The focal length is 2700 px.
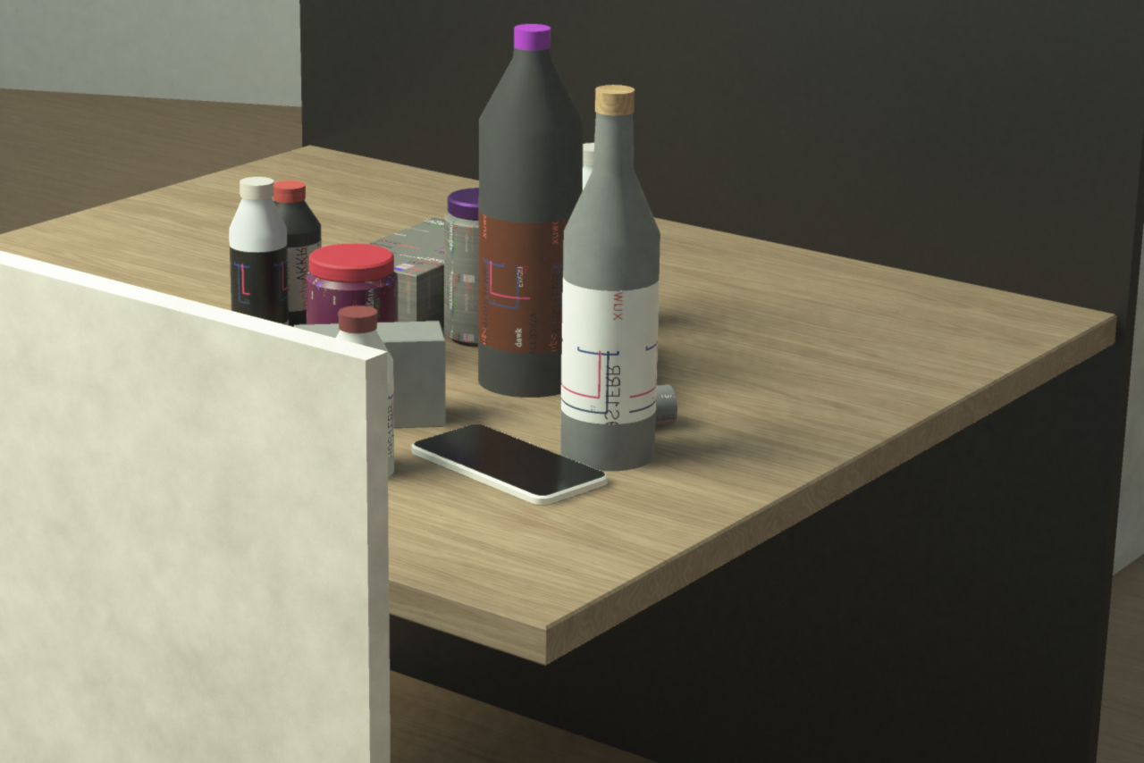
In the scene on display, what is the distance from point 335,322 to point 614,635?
0.816m

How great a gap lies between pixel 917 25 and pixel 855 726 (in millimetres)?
757

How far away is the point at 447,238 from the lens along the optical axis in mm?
2412

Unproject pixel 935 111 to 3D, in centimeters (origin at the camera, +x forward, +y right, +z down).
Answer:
(261.2, 35.1, -26.1)

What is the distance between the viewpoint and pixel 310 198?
9.502ft

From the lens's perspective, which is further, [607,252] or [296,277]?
[296,277]

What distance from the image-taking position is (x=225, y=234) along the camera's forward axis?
276.3 centimetres

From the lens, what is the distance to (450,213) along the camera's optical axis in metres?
2.404

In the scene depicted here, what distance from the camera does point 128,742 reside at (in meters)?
1.849

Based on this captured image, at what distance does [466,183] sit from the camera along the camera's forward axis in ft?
9.727

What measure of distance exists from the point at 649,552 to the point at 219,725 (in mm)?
369

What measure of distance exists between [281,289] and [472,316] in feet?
0.572

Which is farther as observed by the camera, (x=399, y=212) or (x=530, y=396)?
(x=399, y=212)

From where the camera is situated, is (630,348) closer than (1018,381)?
Yes

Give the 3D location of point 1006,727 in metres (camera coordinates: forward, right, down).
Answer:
(2.749, 0.442, 0.352)

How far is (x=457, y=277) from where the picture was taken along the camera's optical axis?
241.3 cm

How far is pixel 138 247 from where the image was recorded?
271.3 cm

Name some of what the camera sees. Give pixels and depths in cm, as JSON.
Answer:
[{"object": "bottle", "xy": [525, 219], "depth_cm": 225.6}]
